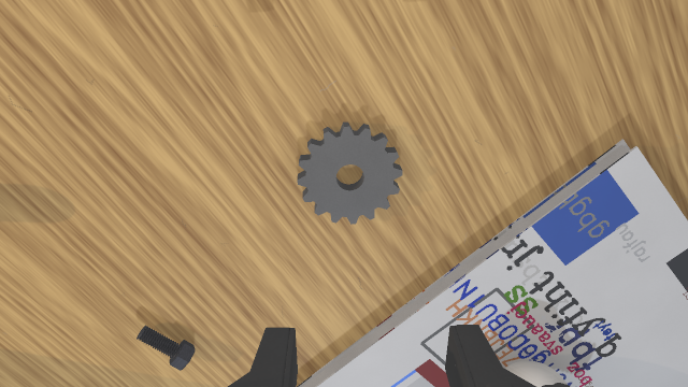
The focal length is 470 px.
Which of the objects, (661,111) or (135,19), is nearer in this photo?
(135,19)

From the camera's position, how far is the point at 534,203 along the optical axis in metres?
0.229

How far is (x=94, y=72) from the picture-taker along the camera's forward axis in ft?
0.628

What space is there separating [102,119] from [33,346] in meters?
0.134

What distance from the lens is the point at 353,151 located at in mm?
204

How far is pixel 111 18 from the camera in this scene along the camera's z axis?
0.603ft

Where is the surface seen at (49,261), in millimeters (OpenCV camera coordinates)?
(-141, 33, 226)

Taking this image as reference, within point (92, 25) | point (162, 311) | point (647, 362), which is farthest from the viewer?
point (647, 362)

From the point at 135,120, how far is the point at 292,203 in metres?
0.077

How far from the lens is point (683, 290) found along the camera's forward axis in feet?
0.796

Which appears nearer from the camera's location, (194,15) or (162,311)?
(194,15)

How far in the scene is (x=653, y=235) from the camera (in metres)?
0.228

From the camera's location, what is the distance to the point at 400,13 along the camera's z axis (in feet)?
0.621

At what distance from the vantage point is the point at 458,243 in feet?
0.773

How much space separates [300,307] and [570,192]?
5.68 inches

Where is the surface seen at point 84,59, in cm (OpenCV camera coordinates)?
(-10.4, -5.4, 18.9)

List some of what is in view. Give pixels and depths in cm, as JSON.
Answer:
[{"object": "bolt", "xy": [169, 347], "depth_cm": 24.1}, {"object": "gear", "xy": [340, 156], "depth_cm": 20.5}, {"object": "book", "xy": [554, 291], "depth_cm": 23.8}]
